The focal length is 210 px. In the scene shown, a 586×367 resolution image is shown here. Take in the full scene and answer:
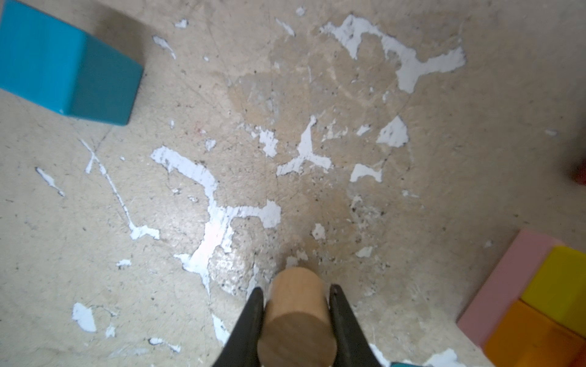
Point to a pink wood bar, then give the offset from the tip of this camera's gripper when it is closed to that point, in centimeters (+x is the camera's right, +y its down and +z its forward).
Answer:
[504, 286], offset (10.6, -0.2, 0.8)

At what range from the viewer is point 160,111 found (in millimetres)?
103

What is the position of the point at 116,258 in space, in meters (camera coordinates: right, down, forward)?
(-0.095, 0.038, 0.111)

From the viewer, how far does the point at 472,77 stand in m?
0.10

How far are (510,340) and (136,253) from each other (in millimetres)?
184

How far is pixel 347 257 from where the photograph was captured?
0.362 ft

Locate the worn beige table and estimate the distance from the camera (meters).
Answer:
[316,95], 0.102 meters

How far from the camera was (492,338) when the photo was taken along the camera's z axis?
0.10 m

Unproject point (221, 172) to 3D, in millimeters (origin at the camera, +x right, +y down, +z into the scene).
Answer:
(-37, -4, 106)

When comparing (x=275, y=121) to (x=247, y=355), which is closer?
(x=247, y=355)

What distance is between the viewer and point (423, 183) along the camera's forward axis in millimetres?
106

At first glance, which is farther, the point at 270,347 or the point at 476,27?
the point at 476,27

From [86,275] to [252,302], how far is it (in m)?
0.10

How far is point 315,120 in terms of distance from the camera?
0.338 feet

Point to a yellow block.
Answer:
(560,283)

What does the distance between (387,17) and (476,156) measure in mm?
77

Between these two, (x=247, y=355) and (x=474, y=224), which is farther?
(x=474, y=224)

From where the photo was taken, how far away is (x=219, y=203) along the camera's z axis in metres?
0.11

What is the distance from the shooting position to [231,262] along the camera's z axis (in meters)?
0.11

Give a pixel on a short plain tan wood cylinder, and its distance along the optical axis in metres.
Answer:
[296, 320], 0.073 metres

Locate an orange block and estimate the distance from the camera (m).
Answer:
(536, 337), 0.085 m

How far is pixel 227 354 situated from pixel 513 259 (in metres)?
0.14
